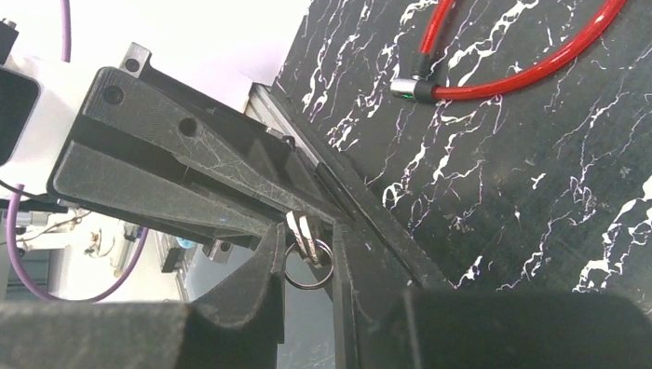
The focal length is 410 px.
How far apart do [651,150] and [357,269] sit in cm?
29.8

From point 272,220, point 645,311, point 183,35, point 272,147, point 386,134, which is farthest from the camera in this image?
point 183,35

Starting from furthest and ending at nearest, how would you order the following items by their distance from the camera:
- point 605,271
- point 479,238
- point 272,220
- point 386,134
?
point 386,134 > point 479,238 > point 605,271 > point 272,220

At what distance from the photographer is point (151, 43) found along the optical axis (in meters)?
0.677

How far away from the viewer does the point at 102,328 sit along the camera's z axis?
32 mm

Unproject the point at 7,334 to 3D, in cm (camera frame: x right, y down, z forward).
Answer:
(-2.6, 1.2, 3.2)

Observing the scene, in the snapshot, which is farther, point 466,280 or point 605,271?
point 466,280

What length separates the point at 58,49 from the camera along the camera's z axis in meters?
0.618

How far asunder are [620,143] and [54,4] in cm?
72.6

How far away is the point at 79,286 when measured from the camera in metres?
2.324

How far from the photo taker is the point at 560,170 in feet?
1.100

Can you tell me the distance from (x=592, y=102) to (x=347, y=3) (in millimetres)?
386

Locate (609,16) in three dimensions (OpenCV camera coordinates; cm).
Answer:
(22.0, -13.1, 31.2)

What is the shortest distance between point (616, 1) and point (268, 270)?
35.6 cm

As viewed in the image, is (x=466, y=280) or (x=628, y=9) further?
(x=466, y=280)

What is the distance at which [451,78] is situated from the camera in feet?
1.423

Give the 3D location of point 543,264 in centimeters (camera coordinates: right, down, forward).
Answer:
(18.1, 6.6, 33.8)

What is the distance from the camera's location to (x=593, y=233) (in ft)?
1.021

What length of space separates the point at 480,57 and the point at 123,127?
35.7 centimetres

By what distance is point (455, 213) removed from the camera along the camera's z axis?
0.412 metres

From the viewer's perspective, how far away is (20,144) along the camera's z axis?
17.6 centimetres

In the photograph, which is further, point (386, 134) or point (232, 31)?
point (232, 31)

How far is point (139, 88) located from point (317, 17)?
1.825ft
